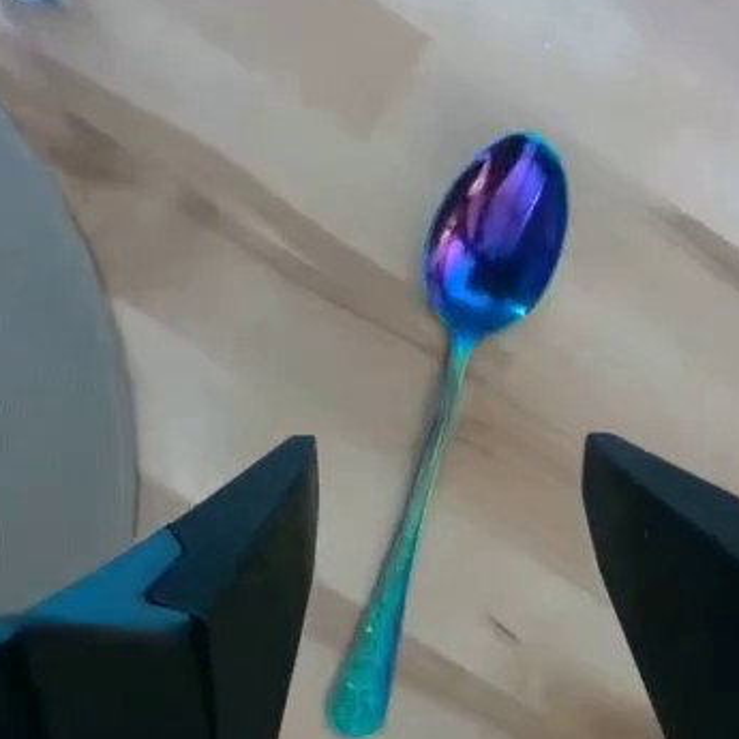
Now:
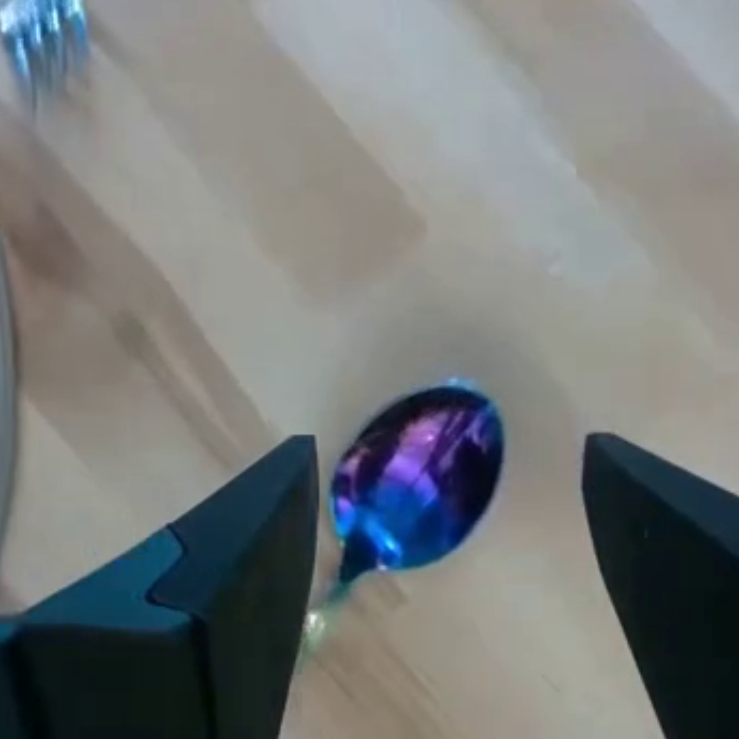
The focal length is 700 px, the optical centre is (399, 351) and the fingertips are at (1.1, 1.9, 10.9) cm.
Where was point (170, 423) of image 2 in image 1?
[259, 275]
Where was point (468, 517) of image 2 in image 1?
[549, 261]
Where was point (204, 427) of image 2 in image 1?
[289, 267]
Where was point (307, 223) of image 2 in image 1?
[325, 64]
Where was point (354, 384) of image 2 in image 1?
[408, 186]
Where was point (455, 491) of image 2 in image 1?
[531, 240]
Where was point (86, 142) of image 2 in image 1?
[98, 48]
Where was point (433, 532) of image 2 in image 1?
[521, 284]
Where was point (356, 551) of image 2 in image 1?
[458, 328]
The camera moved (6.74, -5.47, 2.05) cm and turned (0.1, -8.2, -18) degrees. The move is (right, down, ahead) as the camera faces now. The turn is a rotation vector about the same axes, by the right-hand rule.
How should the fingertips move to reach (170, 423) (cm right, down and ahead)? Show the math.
Same point in image 1: (259, 275)
Lens distortion: small
Without the rotation = (259, 275) rotated by (-0.1, 8.2, 18) degrees = (389, 254)
Shift in x = 389 - 170 = 219 px
Pixels from centre = 389 - 399 = -10 px
Depth = (focal length * move right - pixels from centre * move ahead) / shift = (700 * 6.74 - (-10) * 2.05) / 219 = (4718 - (-20.5)) / 219 = 4738.5 / 219 = 21.6 cm
Right of the camera = (x - centre x) * depth / focal length = (170 - 399) * 21.6 / 700 = -7.1 cm
Down from the camera = (y - centre y) * depth / focal length = (423 - 351) * 21.6 / 700 = 2.2 cm
Offset = (right, down, depth) - fingertips = (-7.1, 2.2, 21.6) - (1.1, 1.9, 10.9) = (-8.2, 0.3, 10.7) cm
Between the fingers? no
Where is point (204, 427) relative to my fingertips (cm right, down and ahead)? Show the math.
Same point in image 1: (289, 267)
Lens distortion: small
Without the rotation = (289, 267) rotated by (-0.1, 8.2, 18) degrees = (419, 255)
Shift in x = 419 - 204 = 215 px
Pixels from centre = 419 - 399 = 20 px
Depth = (focal length * move right - pixels from centre * move ahead) / shift = (700 * 6.74 - 20 * 2.05) / 215 = (4718 - 41) / 215 = 4677 / 215 = 21.8 cm
Right of the camera = (x - centre x) * depth / focal length = (204 - 399) * 21.8 / 700 = -6.1 cm
Down from the camera = (y - centre y) * depth / focal length = (427 - 351) * 21.8 / 700 = 2.4 cm
Offset = (right, down, depth) - fingertips = (-6.1, 2.4, 21.8) - (1.1, 1.9, 10.9) = (-7.2, 0.5, 10.9) cm
Between the fingers? no
